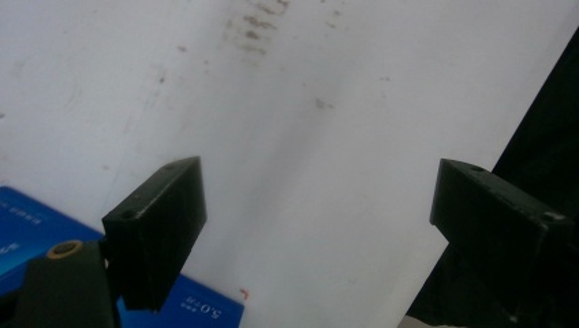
- Q: distance between pixel column 156, row 291 and pixel column 10, row 152?
(1) 0.45 m (2) 0.13 m (3) 0.19 m (4) 0.29 m
- 4
- I need the actual distance from pixel column 347, row 74 to pixel column 170, row 272, not the on-screen one.
(1) 0.15 m (2) 0.22 m (3) 0.32 m
- 2
- Which is the more distant of pixel column 511, row 151 and pixel column 170, row 272?
(1) pixel column 511, row 151 (2) pixel column 170, row 272
- 1
- How far is pixel column 347, row 74 from where the picture was taken?
(1) 0.25 m (2) 0.14 m
- 1
